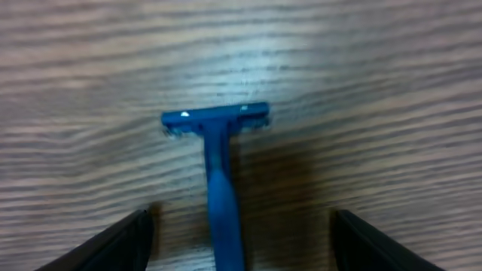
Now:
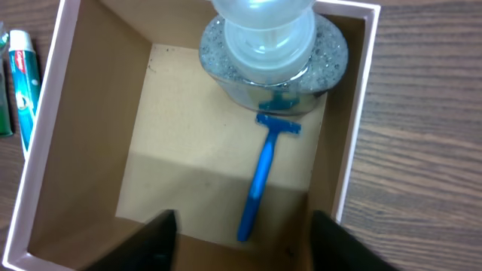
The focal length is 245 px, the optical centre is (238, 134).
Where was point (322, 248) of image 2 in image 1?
on the gripper
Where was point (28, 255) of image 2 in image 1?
out of view
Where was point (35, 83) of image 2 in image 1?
out of view
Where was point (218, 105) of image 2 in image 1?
out of view
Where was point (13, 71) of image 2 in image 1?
out of view
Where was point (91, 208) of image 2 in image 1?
out of view
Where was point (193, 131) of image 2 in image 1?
out of view
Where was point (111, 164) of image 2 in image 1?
out of view
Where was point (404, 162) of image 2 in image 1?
[82, 21]
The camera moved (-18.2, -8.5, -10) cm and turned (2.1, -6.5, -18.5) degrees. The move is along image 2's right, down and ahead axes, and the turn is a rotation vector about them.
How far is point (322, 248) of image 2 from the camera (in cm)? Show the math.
In image 1: it moves with the camera, so can't triangulate
Depth ≈ 7.7 cm
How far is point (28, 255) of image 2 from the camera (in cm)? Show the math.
In image 1: out of view, so can't triangulate
Depth ≈ 15.6 cm
